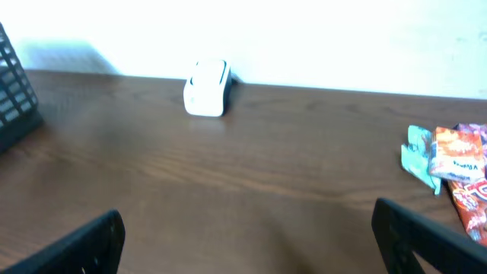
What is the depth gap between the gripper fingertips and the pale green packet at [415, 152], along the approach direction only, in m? ~0.286 m.
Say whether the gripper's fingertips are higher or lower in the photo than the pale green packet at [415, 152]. Lower.
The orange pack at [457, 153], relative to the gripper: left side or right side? Right.
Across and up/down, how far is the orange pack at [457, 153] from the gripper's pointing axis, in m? Right: 0.306 m / down: 0.095 m.
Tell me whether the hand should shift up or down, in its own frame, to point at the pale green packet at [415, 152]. Down.
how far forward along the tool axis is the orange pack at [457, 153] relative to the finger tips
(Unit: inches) ~9.3 in.
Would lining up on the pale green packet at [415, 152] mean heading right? Yep.
